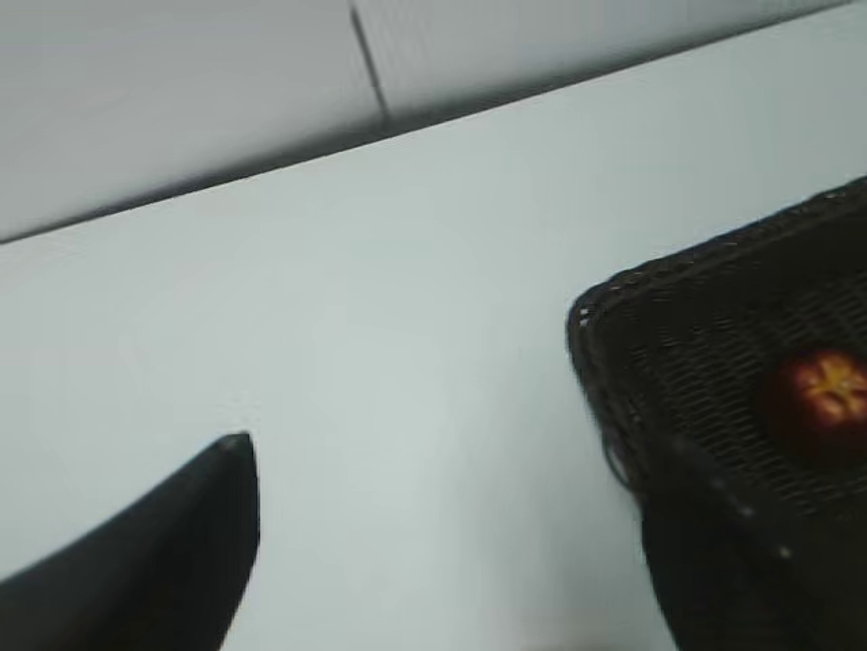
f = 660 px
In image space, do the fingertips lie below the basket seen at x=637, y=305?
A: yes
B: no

A

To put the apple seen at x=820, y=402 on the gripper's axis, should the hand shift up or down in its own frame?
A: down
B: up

A

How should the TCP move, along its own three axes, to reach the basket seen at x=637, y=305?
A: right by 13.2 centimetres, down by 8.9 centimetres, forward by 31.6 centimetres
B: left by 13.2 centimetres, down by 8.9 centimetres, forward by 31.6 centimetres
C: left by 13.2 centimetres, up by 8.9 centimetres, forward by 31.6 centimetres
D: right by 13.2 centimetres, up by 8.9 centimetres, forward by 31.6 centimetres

A

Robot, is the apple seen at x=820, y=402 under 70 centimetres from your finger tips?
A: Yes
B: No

A

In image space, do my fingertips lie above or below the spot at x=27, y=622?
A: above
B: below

A

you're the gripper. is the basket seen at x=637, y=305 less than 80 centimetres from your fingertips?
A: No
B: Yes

B

